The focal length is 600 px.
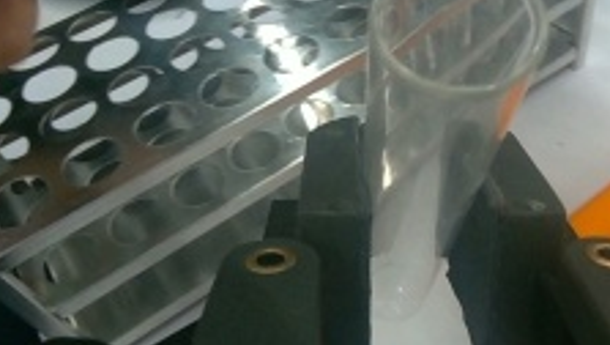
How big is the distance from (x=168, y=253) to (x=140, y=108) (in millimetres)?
48

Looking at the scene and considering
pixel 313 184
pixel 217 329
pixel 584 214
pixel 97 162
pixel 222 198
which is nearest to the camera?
pixel 217 329

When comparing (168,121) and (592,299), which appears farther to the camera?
(168,121)

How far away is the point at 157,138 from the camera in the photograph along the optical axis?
186 millimetres

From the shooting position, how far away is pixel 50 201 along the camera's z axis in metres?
0.177

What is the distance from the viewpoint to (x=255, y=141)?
21.9cm

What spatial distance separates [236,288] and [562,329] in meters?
0.041

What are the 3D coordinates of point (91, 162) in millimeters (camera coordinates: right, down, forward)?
(-63, -3, 184)

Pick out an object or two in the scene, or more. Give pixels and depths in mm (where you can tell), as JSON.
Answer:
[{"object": "metal rack", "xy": [195, 121], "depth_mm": 186}, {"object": "clear glass test tube", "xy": [441, 105]}]

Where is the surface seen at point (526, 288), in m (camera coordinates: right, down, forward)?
(0.030, 0.016, 0.078)

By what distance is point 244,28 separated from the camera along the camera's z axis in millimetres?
212

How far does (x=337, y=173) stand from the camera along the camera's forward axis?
3.40 inches

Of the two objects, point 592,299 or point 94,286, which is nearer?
point 592,299

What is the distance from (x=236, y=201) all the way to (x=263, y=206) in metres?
0.024

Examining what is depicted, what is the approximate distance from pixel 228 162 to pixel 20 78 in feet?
0.259

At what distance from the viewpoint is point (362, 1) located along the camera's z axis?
0.208 metres

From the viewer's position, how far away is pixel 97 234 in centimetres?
20.5

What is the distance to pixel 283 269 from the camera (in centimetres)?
7.2
